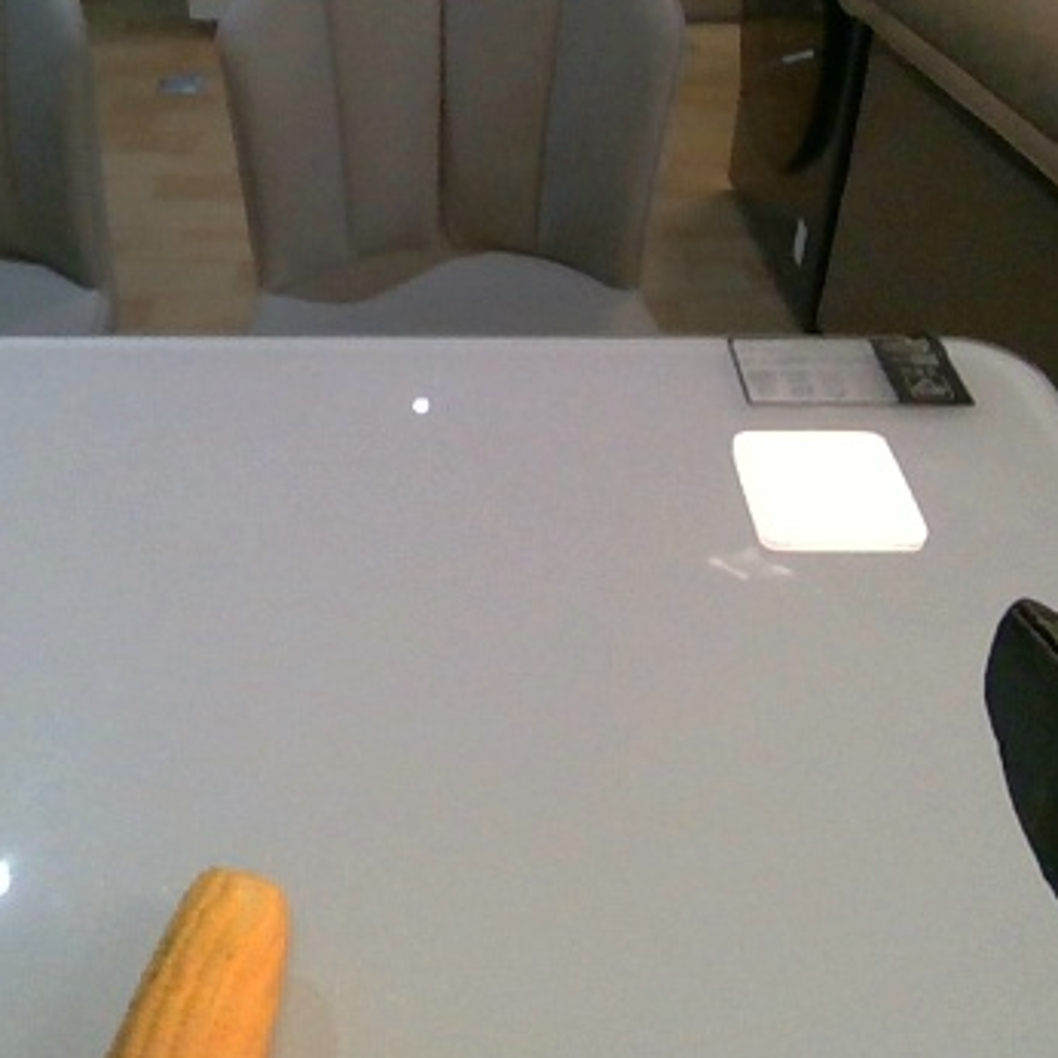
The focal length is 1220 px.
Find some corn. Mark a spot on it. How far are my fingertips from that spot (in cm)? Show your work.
Where the fingertips would meet: pixel (481, 636), depth ~ 10.0 cm
Corn: pixel (203, 983), depth ~ 37.9 cm
Forward = object depth - fingertip depth = 37.9 - 10.0 = 27.9 cm
Right of the fingertips ~ -6.5 cm
Down from the fingertips ~ 17.2 cm
Distance = sqrt(forward**2 + right**2 + down**2) = sqrt(27.9**2 + (-6.5)**2 + 17.2**2) = 33.4 cm
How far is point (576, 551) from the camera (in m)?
0.64
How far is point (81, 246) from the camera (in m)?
1.28
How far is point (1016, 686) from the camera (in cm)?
9.7
